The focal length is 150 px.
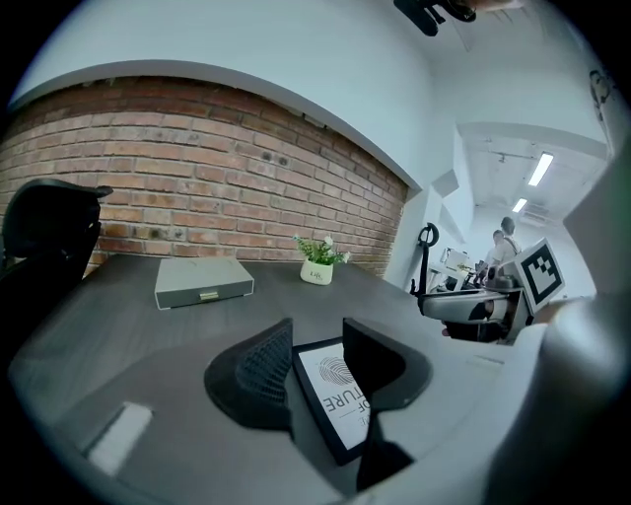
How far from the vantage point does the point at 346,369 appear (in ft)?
0.713

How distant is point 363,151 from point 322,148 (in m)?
0.281

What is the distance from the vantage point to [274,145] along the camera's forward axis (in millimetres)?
509

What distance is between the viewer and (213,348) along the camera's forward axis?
0.642 ft

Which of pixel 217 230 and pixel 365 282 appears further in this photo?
pixel 365 282

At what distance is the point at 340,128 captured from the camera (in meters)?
0.544

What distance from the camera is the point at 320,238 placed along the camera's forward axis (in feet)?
2.516

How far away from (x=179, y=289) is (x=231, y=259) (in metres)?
0.215

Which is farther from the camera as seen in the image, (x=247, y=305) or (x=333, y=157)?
(x=333, y=157)

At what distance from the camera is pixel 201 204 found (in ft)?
1.445

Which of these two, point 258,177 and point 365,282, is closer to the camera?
point 258,177

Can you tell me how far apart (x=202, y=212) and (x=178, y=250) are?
6.57 inches

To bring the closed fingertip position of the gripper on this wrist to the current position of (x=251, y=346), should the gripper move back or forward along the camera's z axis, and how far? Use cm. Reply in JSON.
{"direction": "back", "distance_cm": 4.6}

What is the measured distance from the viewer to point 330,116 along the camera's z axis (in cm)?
47.4

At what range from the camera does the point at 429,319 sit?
42.3 cm

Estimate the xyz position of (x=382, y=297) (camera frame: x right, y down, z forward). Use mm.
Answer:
(253, 186, 536)

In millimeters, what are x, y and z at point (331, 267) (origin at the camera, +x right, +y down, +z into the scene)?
(58, 69, 555)

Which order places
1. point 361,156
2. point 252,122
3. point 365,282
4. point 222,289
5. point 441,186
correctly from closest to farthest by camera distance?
point 222,289, point 252,122, point 365,282, point 361,156, point 441,186

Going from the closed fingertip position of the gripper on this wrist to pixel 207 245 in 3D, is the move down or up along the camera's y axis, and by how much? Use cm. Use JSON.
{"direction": "up", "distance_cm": 7.0}

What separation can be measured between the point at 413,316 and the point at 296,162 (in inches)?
29.25

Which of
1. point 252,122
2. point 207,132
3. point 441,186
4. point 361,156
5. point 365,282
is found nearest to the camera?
point 207,132

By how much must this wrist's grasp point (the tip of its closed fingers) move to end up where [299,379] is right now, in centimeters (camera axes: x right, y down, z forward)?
(-3.4, 14.7, 7.7)

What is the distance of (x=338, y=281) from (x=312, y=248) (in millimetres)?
180

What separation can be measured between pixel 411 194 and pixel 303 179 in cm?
97.6

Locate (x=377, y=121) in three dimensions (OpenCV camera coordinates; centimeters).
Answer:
(29.2, -61.6, 56.0)

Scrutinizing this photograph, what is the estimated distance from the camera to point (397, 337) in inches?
12.64

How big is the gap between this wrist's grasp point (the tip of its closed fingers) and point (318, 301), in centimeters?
33.7
